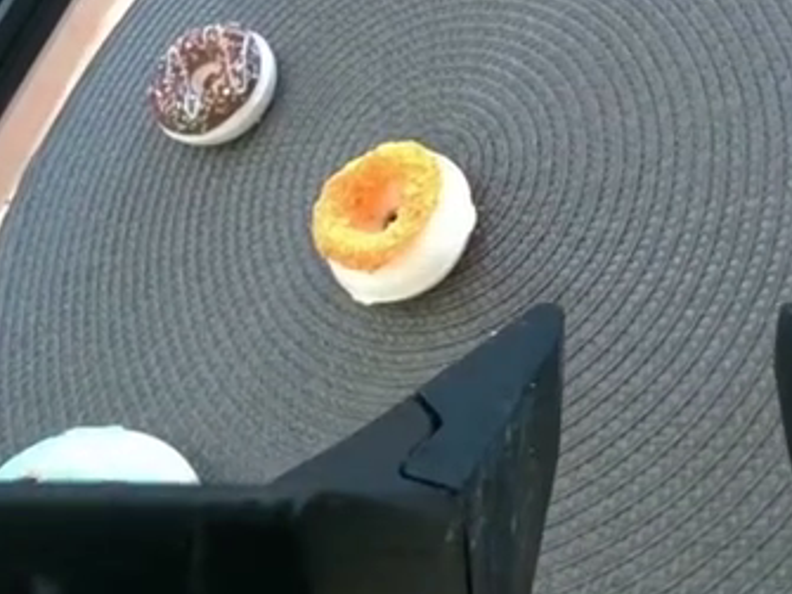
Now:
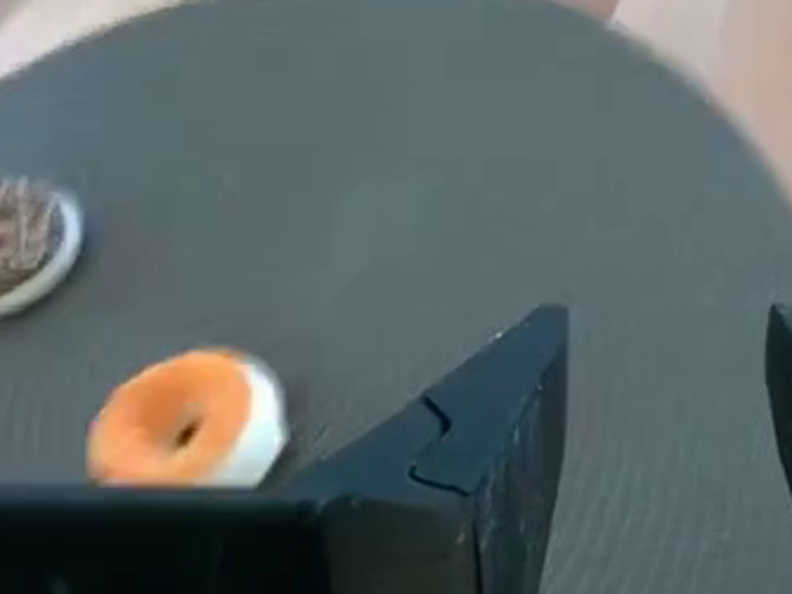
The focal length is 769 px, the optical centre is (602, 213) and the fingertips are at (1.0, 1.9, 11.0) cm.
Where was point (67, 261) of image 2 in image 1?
[269, 87]
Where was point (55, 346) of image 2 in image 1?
[274, 159]
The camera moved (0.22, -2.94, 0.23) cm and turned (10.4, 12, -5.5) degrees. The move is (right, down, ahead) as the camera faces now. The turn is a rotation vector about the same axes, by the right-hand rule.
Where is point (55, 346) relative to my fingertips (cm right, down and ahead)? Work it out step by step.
Same point in image 1: (274, 159)
Lens distortion: small
Corrected for the turn = (274, 159) rotated by (-10.4, -12, 5.5) degrees = (62, 258)
Parallax in y = 258 − 346 = -88 px
Pixels from centre = 258 − 213 = 45 px
Depth = (focal length × move down − pixels from centre × move ahead) / parallax = (769 × (-2.94) − 45 × 0.23) / (-88) = (-2260.86 − 10.35) / (-88) = -2271.21 / (-88) = 25.8 cm
Right of the camera ≈ -18.6 cm
Down from the camera ≈ 4.5 cm
Offset = (right, down, depth) − fingertips = (-18.6, 4.5, 25.8) − (1.0, 1.9, 11.0) = (-19.6, 2.6, 14.8) cm
Would the fingertips close on that exact spot? no
